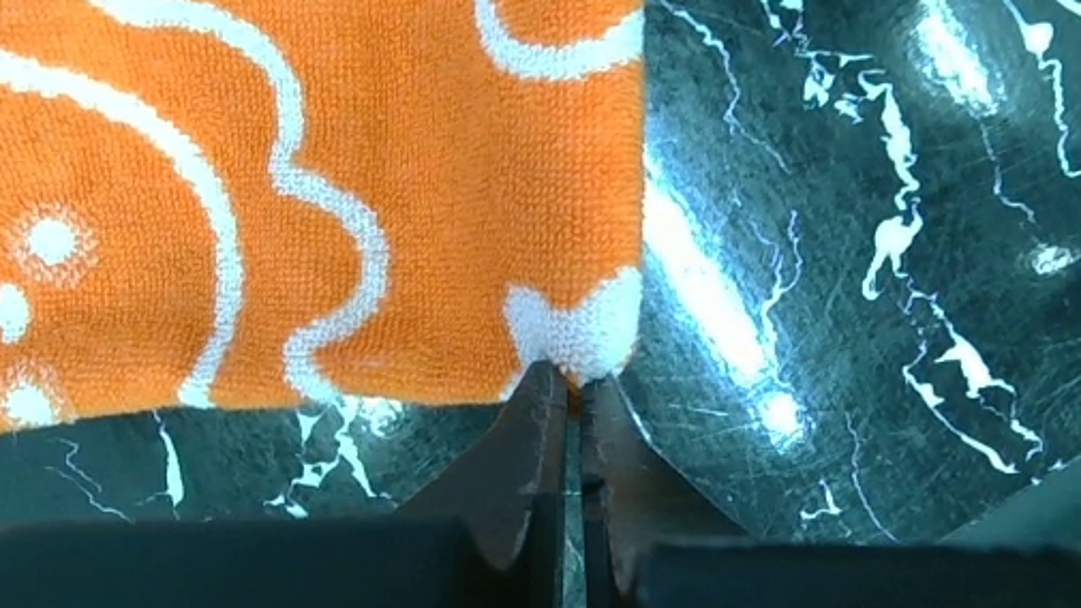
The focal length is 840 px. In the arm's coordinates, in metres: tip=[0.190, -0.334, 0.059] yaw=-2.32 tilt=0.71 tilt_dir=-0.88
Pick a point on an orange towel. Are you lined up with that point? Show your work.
Orange towel: pixel (223, 88)
Going straight down, the gripper lands at: (576, 396)
Offset right in the image ≈ -0.069 m
Offset up in the image ≈ 0.055 m
Image right, in the arm's axes = (cos(yaw), sin(yaw)) = (cos(-2.32), sin(-2.32)) = (-0.681, -0.732)
Image up, in the arm's axes = (-sin(yaw), cos(yaw)) = (0.732, -0.681)
Move = offset right · image right + offset up · image up = -0.069 · (-0.681, -0.732) + 0.055 · (0.732, -0.681) = (0.087, 0.013) m
New position = tip + move = (0.190, -0.334) + (0.087, 0.013) = (0.277, -0.321) m
Distance to move = √(0.087² + 0.013²) = 0.088 m
Lined up (within 0.02 m)? 0.088 ≥ 0.02, so no
